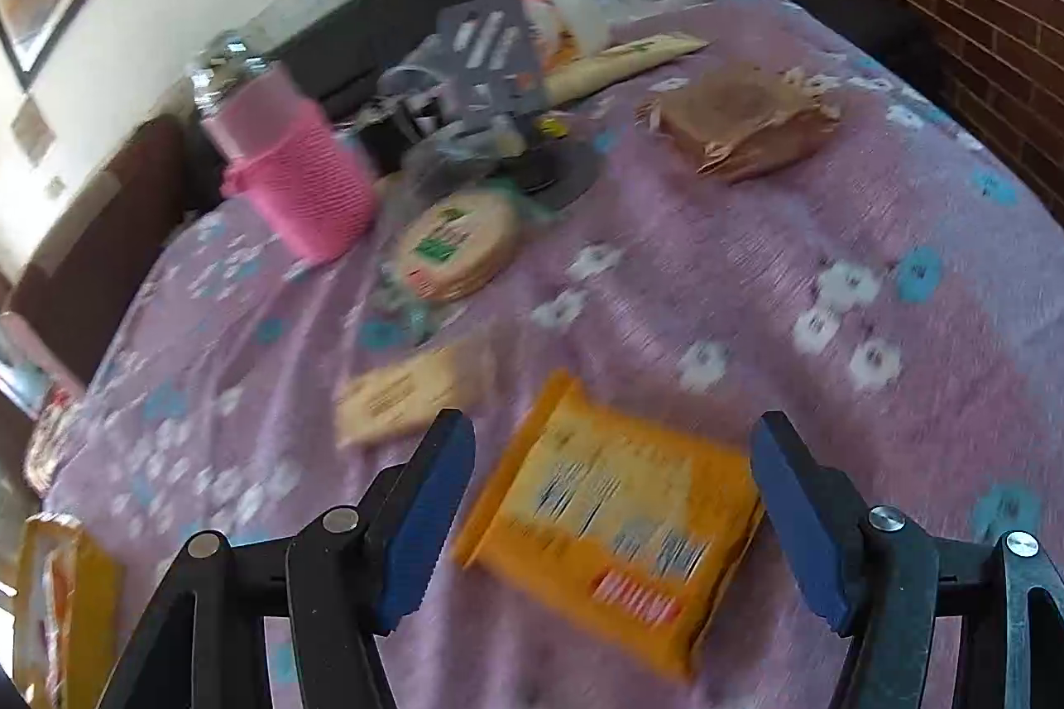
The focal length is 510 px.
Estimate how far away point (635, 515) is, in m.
0.147
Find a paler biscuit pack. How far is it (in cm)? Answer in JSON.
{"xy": [409, 395], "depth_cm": 21.9}
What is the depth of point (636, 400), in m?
0.190
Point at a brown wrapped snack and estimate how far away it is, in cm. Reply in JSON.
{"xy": [745, 122], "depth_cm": 24.6}
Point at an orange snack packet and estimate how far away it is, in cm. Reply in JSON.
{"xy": [620, 536], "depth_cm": 14.4}
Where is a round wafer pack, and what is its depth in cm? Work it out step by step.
Position in the image: (459, 246)
Edge pixels: (405, 289), (518, 194)
Apparent size = √((518 - 405)² + (289 - 194)²) = 148 px
Actual size ≈ 8.5 cm
Distance from the camera = focal length · actual size / apparent size = 510 · 8.5 / 148 = 29.3 cm
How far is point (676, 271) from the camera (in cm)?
22.6
